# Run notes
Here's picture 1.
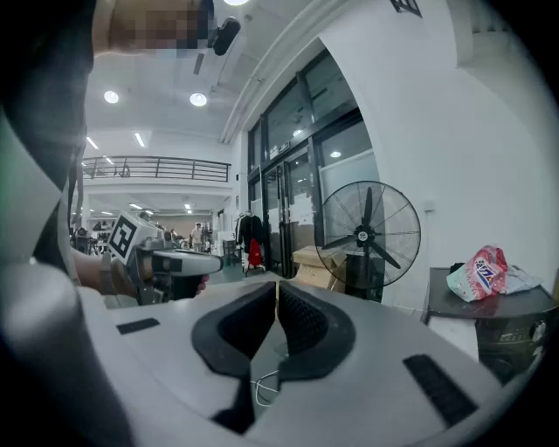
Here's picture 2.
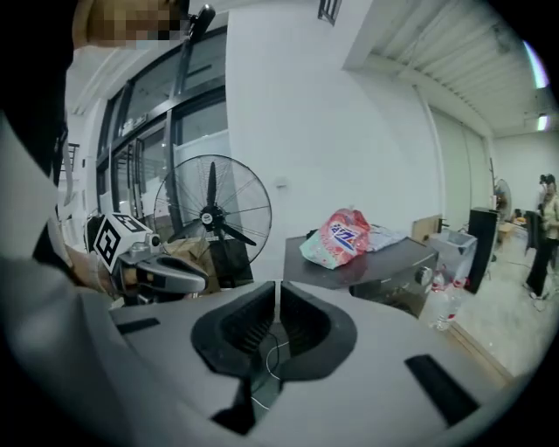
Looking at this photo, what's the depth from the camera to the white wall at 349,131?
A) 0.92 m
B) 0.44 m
A
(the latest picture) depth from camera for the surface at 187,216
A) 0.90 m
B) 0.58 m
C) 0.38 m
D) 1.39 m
D
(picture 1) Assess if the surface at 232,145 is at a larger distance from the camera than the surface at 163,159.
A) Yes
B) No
A
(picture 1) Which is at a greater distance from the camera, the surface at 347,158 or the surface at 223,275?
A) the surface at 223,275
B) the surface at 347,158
A
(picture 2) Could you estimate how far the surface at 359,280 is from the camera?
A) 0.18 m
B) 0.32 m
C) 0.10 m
B
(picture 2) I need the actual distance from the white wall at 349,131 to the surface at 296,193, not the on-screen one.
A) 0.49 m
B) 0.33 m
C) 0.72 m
C
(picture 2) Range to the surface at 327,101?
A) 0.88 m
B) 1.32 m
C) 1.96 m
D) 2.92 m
A
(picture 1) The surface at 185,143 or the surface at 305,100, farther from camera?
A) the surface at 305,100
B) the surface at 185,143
B
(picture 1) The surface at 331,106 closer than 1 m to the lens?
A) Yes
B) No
B
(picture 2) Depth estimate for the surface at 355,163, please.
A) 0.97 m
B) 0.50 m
A
